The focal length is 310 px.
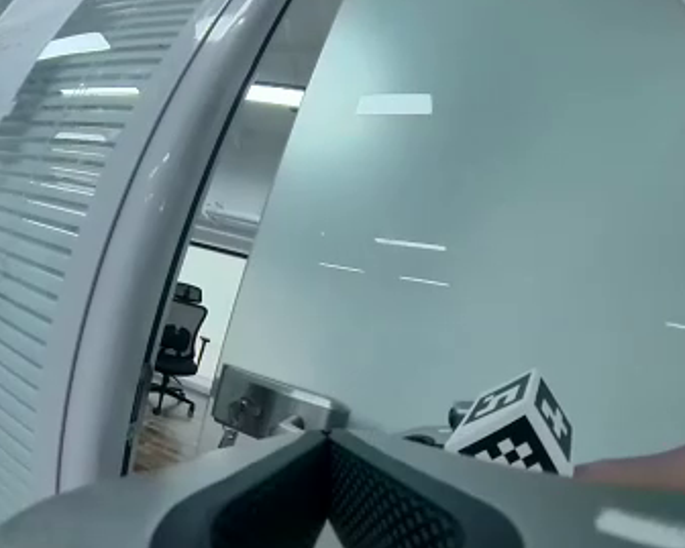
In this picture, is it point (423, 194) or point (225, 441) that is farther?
point (423, 194)

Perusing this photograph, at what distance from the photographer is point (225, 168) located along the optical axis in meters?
3.483

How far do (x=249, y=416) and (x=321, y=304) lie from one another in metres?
0.156

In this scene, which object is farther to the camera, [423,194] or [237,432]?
[423,194]

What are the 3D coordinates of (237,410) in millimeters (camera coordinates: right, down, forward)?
(-119, 158, 324)

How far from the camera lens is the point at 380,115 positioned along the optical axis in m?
0.468

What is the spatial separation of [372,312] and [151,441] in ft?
7.230

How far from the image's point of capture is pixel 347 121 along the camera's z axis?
463mm

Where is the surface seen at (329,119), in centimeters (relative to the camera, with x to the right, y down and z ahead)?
(-1.9, -25.3, 47.0)

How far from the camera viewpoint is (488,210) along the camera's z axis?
420 millimetres

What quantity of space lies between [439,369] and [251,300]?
0.249 m

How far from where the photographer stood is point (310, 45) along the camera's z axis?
2.228 metres

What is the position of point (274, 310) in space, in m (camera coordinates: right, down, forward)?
(-0.084, 0.046, 0.373)

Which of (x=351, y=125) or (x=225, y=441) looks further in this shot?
(x=351, y=125)

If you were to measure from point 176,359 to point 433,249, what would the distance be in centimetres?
285.9

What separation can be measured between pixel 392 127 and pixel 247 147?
11.726 feet

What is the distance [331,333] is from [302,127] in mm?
330

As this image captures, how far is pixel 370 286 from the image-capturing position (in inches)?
14.89

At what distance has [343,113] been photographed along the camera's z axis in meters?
0.471

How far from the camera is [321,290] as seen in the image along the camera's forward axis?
376 millimetres

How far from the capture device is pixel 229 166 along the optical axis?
3.488 metres
